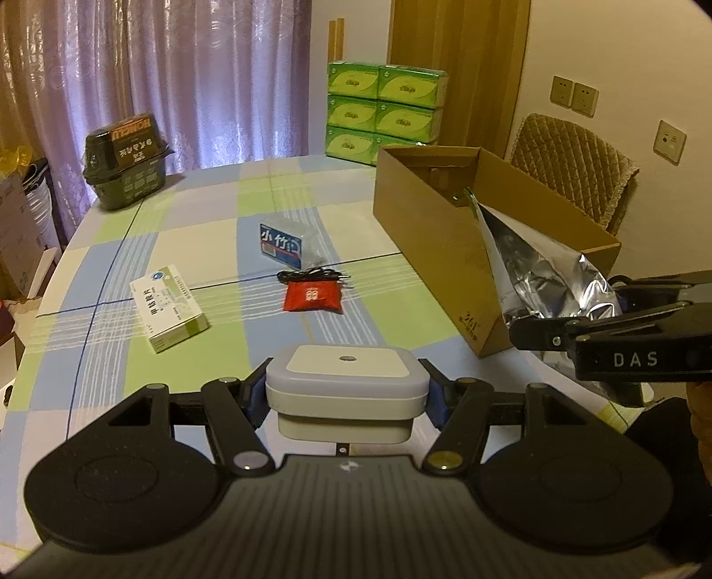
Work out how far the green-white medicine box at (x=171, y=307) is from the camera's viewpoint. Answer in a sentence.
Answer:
It's 35 centimetres away.
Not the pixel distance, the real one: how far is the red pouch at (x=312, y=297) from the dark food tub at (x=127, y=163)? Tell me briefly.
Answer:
approx 50 centimetres
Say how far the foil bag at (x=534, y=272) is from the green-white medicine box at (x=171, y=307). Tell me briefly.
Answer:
About 36 centimetres apart.
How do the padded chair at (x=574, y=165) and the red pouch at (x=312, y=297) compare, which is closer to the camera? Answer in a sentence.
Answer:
It's the red pouch.
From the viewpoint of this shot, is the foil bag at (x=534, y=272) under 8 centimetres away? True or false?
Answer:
False
